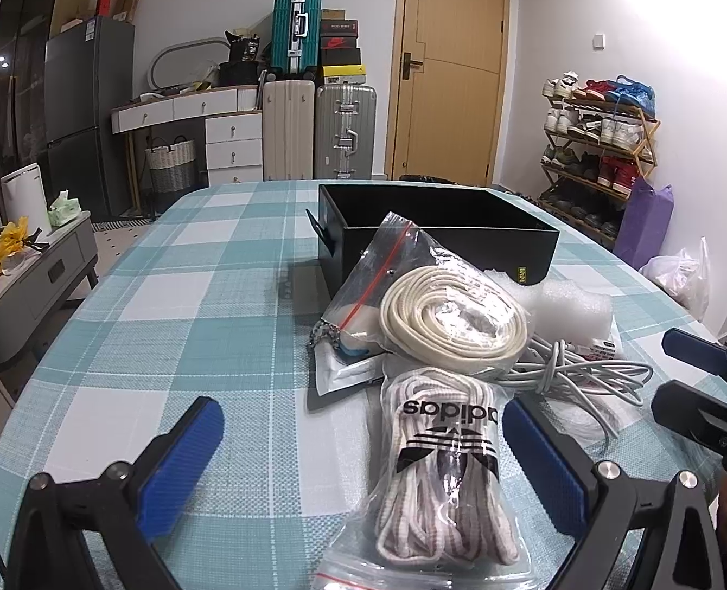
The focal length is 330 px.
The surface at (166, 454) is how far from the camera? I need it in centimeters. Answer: Around 6.9 cm
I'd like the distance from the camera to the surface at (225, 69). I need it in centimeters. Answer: Around 149.1 cm
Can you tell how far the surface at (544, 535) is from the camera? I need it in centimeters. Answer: Around 10.4 cm
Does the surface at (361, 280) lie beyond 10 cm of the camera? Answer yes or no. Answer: Yes
